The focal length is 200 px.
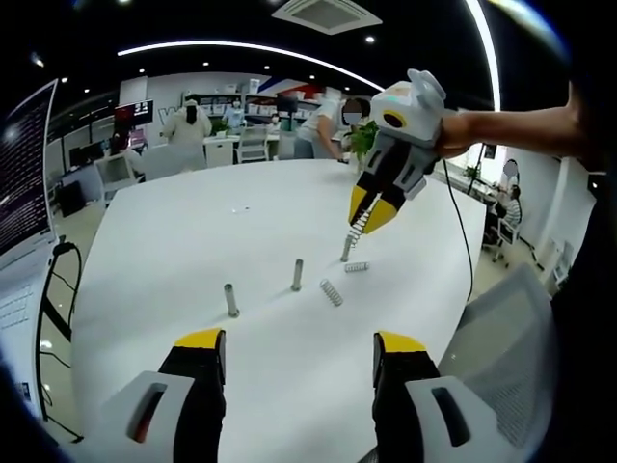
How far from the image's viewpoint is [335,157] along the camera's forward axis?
5.149 feet

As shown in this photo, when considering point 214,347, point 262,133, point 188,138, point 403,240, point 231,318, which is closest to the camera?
point 214,347

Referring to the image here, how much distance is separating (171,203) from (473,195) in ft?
11.61

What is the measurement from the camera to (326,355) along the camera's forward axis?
0.23 metres

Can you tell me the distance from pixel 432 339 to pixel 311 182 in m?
0.76

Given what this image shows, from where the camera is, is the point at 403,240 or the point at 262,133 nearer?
the point at 403,240

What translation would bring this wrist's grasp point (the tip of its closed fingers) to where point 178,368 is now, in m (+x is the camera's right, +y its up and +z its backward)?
(-0.049, 0.011, 0.062)

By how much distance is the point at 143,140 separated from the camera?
6.911ft

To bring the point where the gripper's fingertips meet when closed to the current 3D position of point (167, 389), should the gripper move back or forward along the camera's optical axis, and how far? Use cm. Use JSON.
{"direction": "back", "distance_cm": 7.6}

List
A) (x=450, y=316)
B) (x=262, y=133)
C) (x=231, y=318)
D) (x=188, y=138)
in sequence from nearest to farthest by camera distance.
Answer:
(x=231, y=318) → (x=450, y=316) → (x=188, y=138) → (x=262, y=133)

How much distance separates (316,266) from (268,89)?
644.9cm

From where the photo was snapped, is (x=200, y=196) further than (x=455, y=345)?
Yes

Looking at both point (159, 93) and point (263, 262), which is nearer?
point (263, 262)

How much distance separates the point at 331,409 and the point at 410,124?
1.044 ft

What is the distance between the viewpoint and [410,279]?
38.0cm

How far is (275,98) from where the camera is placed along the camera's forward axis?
4.74 metres

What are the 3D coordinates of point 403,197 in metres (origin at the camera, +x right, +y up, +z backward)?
(0.113, 0.049, -0.207)

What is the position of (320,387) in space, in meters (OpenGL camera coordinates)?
(0.020, -0.173, -0.196)

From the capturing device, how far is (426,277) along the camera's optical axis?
15.22 inches

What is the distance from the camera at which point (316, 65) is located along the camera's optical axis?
4187mm

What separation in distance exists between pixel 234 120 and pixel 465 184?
14.923ft

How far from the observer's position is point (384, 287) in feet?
1.16

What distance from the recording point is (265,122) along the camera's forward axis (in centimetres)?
498.7

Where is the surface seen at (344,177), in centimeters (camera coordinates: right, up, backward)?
(21.9, 33.7, -103.1)

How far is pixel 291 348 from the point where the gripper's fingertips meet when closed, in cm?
15.0

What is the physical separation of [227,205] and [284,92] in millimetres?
6329

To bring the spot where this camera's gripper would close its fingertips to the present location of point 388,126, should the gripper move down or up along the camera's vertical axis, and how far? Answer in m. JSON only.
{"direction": "up", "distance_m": 0.188}
